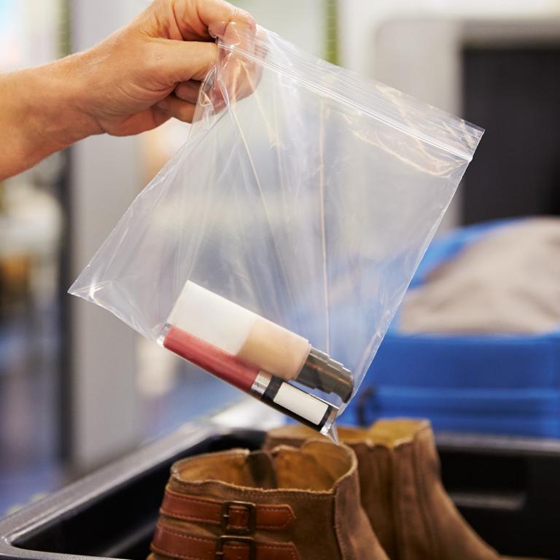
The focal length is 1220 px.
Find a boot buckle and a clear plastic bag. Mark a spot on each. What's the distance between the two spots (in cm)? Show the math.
Boot buckle: pixel (228, 516), depth: about 72.9 cm
Clear plastic bag: pixel (283, 224), depth: about 79.4 cm
Offset across the image: about 18.0 cm
Depth offset = 79.4 - 72.9 = 6.5 cm
Straight-line distance = sqrt(offset across the image^2 + depth offset^2) = sqrt(18.0^2 + 6.5^2) = 19.1 cm
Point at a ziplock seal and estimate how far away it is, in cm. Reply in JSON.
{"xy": [369, 99], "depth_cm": 78.7}
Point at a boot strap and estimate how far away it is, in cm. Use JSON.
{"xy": [227, 512], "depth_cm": 72.9}
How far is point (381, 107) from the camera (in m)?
0.785
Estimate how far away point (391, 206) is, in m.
0.782
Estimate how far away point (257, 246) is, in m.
0.789
